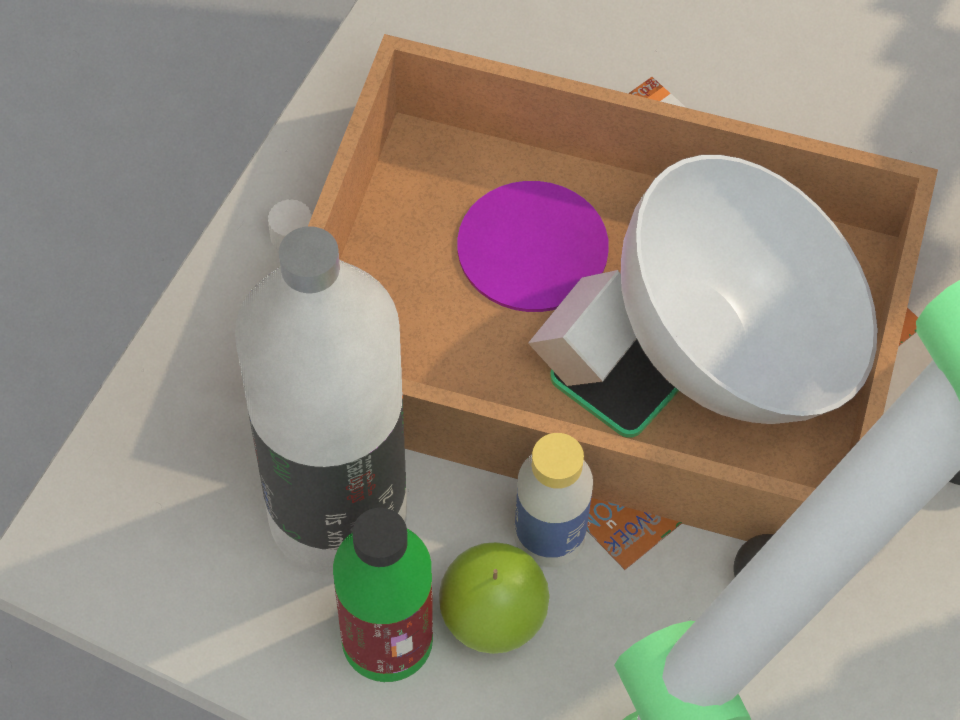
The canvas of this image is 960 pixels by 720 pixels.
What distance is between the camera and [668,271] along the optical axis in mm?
1338

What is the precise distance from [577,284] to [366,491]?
0.237 metres

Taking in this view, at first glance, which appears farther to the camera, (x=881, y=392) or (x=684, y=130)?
(x=684, y=130)

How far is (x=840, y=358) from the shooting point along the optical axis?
1.325m

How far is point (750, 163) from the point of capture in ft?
4.355

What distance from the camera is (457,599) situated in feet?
4.012

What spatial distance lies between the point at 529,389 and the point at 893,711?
308mm

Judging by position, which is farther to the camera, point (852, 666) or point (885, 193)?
point (885, 193)

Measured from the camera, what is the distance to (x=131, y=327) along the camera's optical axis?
2243 millimetres

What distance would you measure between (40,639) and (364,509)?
3.125 ft

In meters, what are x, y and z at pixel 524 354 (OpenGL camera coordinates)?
(0.029, 0.004, -1.361)

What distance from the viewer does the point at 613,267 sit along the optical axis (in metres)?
1.394

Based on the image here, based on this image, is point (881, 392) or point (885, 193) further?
point (885, 193)

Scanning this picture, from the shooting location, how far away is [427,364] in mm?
1356

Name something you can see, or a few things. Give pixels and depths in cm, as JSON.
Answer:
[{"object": "bottle", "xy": [553, 501], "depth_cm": 121.4}, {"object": "cap", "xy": [287, 219], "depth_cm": 138.6}]

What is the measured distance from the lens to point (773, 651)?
1.022 metres

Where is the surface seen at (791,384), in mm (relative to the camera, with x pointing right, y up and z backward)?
(200, -16, -1326)

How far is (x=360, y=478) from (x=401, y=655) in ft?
0.384
